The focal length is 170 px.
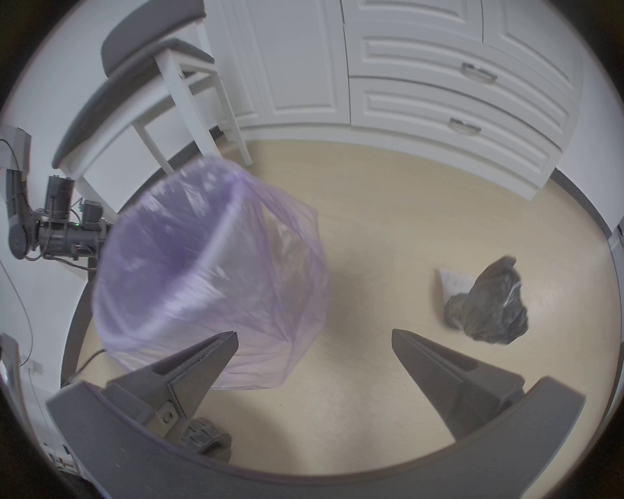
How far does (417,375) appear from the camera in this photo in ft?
0.199

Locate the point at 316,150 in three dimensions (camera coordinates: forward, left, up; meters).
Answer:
(0.623, -0.021, 0.403)

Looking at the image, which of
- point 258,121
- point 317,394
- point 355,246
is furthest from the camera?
point 258,121

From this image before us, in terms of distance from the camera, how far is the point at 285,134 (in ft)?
2.327

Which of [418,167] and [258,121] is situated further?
[258,121]

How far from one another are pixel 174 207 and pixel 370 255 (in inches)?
14.03

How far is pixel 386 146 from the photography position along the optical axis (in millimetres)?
560

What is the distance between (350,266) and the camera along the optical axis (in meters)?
0.339

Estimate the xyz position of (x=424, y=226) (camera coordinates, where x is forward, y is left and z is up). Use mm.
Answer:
(362, -274, 58)

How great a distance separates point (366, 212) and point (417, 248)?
14.9 cm

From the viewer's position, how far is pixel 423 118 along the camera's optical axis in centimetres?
39.7

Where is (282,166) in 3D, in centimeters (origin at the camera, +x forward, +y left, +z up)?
(59.2, 10.9, 31.5)

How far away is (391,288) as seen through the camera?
300mm

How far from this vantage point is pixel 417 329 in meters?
0.252

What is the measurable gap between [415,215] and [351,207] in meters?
0.168

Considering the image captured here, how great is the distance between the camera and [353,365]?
0.242 m

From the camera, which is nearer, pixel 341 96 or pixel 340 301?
pixel 340 301

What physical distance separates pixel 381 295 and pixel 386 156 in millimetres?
518

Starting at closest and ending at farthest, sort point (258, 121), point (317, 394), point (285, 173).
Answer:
point (317, 394) → point (285, 173) → point (258, 121)

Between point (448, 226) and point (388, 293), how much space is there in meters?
0.248

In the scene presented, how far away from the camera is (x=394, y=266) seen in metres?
0.324

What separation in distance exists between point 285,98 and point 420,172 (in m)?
0.597

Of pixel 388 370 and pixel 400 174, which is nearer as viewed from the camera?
pixel 388 370
